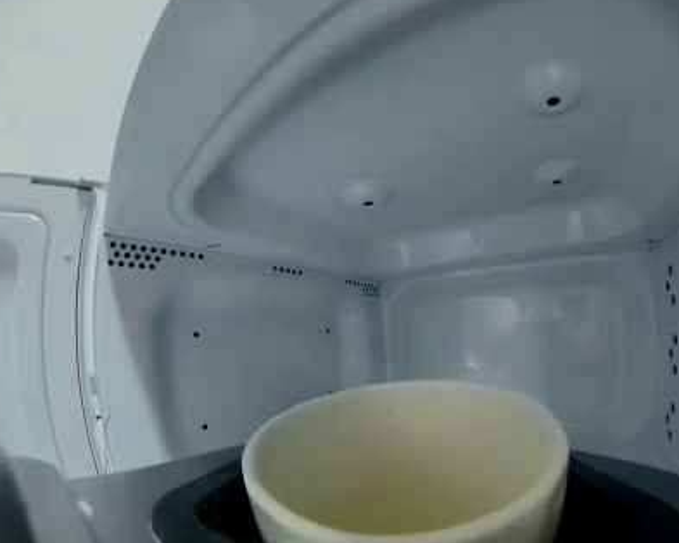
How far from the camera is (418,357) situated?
276mm

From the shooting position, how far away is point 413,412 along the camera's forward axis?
9.2cm

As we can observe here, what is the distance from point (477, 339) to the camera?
0.782 ft

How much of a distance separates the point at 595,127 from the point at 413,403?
0.492ft

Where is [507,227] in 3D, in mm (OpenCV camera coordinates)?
(130, -41, 183)

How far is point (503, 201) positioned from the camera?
6.26 inches

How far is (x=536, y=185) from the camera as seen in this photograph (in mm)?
134

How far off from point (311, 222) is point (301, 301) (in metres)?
0.07

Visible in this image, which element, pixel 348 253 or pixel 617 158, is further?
pixel 348 253

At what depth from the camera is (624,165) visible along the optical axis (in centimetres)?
9.1

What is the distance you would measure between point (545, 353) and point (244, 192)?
0.924ft

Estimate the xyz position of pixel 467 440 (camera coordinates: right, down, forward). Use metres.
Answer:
(0.048, 0.066, 0.080)

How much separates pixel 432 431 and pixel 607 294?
0.22 metres

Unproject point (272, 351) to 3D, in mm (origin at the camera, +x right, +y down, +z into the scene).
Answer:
(-54, 60, 202)

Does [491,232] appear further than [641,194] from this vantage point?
Yes

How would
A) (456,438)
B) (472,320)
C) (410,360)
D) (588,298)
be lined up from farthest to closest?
(410,360), (472,320), (588,298), (456,438)

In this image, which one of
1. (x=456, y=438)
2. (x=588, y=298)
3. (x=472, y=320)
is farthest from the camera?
(x=472, y=320)

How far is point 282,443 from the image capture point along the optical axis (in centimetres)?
8.5

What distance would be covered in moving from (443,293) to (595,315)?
15.9 centimetres

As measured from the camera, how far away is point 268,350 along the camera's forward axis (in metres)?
0.20

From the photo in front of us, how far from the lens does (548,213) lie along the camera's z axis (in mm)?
157

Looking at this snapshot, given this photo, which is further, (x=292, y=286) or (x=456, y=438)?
(x=292, y=286)

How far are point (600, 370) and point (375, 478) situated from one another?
0.24 m
